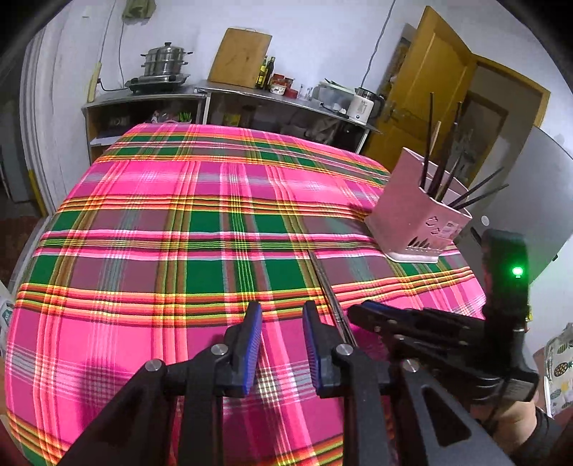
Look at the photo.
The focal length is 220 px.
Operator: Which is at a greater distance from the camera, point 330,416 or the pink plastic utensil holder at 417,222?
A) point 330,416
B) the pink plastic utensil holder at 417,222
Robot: B
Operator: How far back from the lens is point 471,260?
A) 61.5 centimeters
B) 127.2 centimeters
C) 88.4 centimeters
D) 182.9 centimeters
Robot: C
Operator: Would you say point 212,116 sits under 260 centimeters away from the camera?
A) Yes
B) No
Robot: A
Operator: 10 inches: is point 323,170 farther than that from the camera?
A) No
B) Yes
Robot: B
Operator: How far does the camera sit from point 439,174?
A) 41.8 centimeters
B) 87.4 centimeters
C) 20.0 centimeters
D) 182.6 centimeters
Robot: C
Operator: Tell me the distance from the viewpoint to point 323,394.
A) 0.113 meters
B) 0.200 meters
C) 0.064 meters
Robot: C
